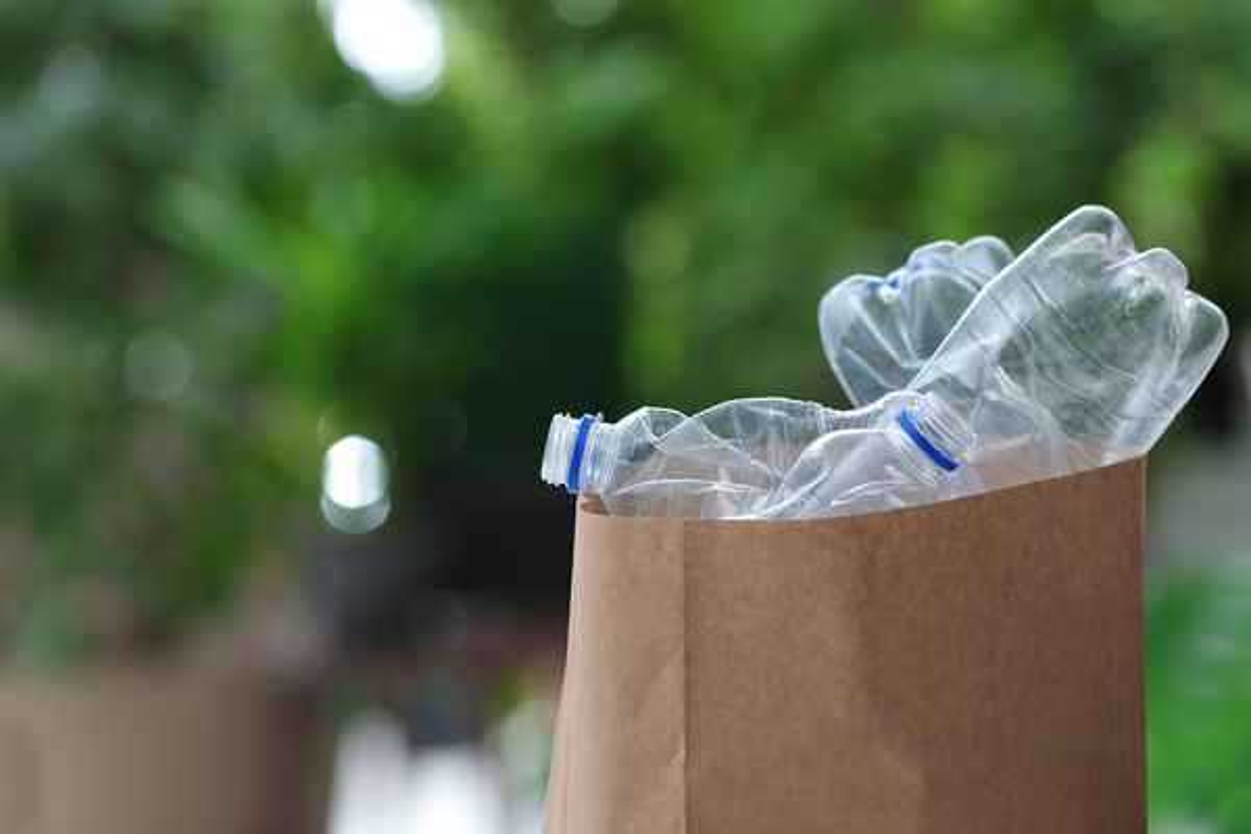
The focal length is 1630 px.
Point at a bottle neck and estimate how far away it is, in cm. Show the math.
Pixel: (930, 438)
Endpoints: (905, 407), (953, 470)
Apparent size = √((953 - 905)² + (470 - 407)²) = 79 px
True size ≈ 2.9 cm
Depth = focal length × true size / apparent size = 1630 × 2.9 / 79 = 59.8 cm
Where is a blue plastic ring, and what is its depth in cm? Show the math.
Pixel: (578, 455)
Endpoints: (570, 491), (586, 415)
Apparent size = √((586 - 570)² + (491 - 415)²) = 78 px
True size ≈ 3.0 cm
Depth = focal length × true size / apparent size = 1630 × 3.0 / 78 = 62.7 cm
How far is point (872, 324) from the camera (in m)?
0.848
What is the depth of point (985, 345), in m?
0.711
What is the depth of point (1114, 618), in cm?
63.8
